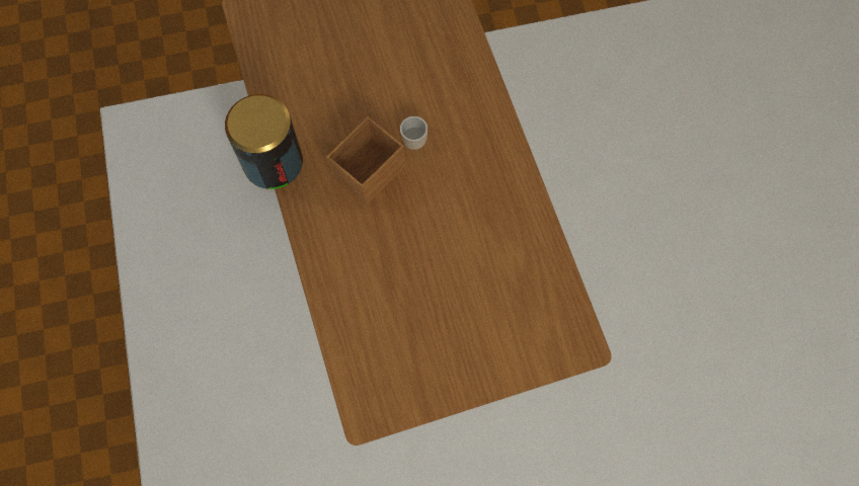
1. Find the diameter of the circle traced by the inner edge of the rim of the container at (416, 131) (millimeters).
30 mm
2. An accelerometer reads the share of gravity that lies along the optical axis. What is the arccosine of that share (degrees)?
20 degrees
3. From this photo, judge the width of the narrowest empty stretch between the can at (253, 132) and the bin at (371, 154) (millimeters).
37 mm
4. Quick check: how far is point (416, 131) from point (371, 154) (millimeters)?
64 mm
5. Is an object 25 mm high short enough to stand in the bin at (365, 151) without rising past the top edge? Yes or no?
yes
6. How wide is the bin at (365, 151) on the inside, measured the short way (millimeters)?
53 mm
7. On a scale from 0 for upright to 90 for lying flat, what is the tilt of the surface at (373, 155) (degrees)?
90 degrees
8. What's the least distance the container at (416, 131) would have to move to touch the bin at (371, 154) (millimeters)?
17 mm
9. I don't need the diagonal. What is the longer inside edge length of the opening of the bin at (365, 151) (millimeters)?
66 mm
